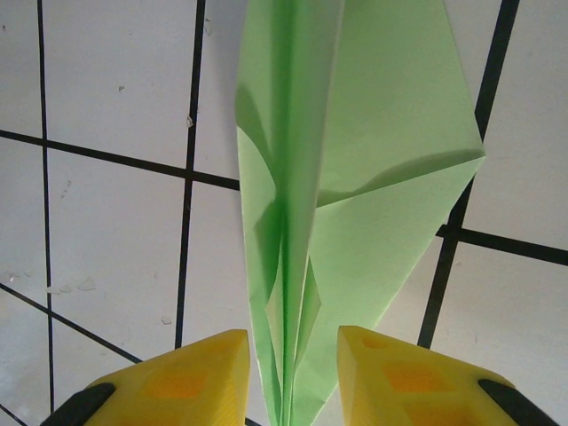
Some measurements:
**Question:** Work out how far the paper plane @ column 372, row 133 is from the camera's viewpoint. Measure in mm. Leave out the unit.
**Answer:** 105

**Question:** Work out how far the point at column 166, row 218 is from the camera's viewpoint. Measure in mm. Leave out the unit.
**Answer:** 153

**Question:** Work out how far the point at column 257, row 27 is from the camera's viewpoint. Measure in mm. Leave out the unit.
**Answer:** 117

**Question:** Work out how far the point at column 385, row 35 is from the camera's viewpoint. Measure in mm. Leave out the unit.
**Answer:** 99

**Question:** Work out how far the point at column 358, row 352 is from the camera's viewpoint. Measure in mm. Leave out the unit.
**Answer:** 73

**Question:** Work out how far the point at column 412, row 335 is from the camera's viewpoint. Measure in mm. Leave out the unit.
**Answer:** 112

